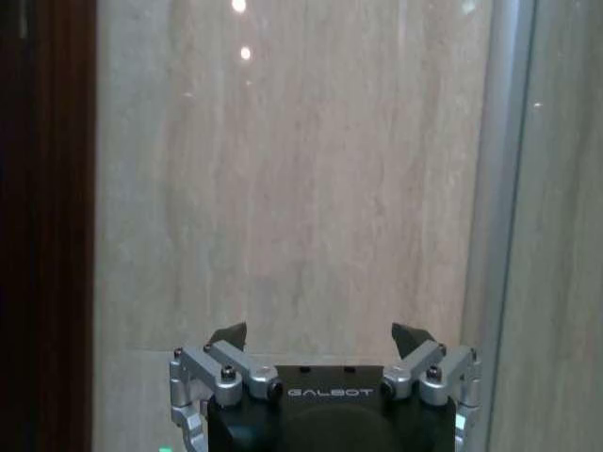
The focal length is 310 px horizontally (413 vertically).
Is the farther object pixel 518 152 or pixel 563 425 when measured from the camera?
pixel 563 425

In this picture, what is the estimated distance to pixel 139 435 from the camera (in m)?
0.39

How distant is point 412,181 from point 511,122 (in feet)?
0.45

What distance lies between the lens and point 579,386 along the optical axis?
493 millimetres

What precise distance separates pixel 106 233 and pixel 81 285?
52 millimetres

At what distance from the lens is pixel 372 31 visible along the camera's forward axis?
0.40 meters

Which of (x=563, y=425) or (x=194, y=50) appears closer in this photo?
(x=194, y=50)

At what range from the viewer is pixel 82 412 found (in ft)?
1.18

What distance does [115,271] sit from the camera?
37.1 cm

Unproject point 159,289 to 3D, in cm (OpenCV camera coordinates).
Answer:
(-18.4, 5.9, 38.0)

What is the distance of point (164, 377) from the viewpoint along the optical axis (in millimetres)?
387

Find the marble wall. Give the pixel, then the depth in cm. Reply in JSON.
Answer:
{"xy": [292, 180], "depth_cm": 39.8}

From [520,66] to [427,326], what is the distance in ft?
0.94

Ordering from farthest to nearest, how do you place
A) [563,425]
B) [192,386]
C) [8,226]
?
[563,425], [8,226], [192,386]

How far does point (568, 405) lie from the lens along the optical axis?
492 mm

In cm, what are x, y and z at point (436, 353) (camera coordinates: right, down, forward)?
(6.2, 4.6, 14.5)

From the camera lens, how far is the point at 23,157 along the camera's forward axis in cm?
33.4

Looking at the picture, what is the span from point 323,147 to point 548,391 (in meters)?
0.46
